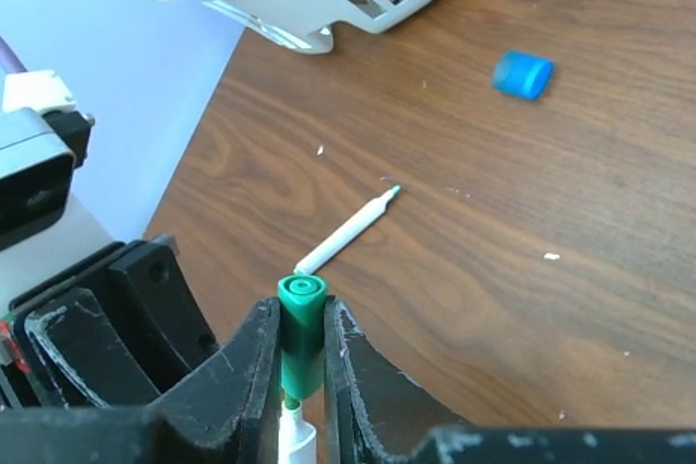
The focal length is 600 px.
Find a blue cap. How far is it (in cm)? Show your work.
Position in the image: (522, 74)
Edge pixels: (495, 69), (549, 82)
Apparent size = √((549 − 495)² + (82 − 69)²) = 56 px
Physical size ≈ 3.4 cm
Distance from the camera = focal length × physical size ÷ apparent size = 600 × 3.4 ÷ 56 = 36.4 cm
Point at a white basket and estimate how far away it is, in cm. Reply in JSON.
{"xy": [267, 18], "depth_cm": 46.7}
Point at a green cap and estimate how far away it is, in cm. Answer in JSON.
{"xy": [300, 300], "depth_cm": 13.8}
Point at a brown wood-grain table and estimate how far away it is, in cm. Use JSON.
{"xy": [659, 247], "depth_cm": 30.1}
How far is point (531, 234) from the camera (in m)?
0.353
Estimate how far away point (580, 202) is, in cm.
33.6
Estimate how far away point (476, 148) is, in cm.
39.7
